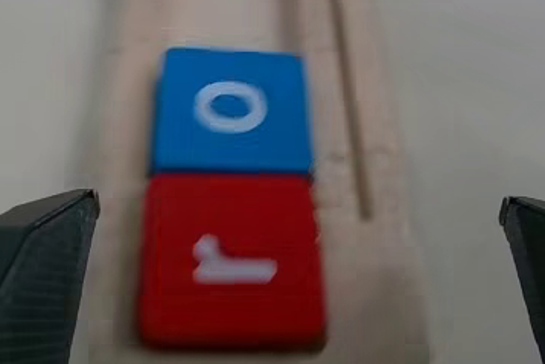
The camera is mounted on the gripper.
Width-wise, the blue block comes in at 3.0 cm.
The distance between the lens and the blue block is 12.1 cm.
